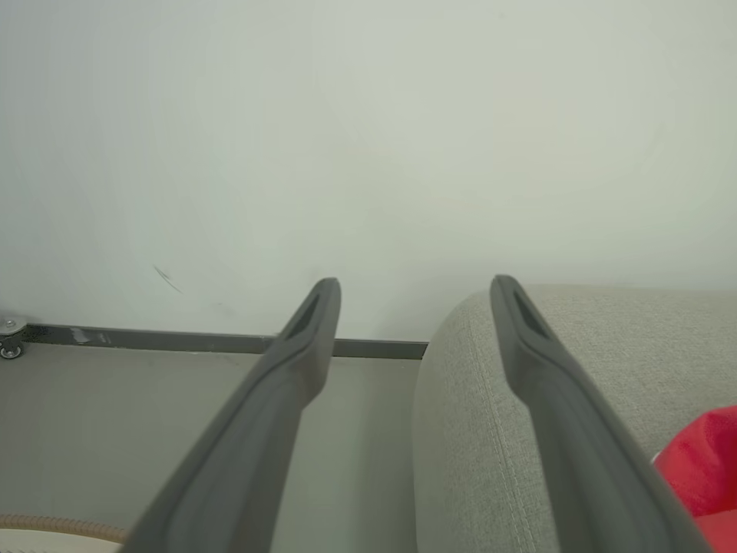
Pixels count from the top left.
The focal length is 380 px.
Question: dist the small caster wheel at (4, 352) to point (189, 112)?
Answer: 633 millimetres

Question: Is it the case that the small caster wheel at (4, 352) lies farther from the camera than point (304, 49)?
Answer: yes

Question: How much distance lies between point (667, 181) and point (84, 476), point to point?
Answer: 1030 millimetres

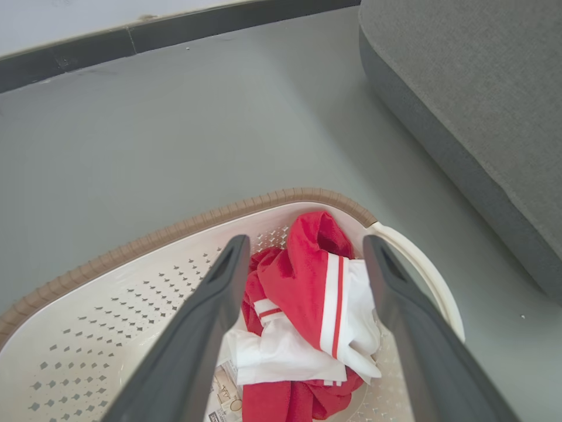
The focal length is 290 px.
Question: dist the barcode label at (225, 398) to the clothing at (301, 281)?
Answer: 199 millimetres

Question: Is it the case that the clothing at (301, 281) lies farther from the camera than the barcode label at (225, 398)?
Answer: no

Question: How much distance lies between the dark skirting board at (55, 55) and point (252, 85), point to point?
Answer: 307 millimetres

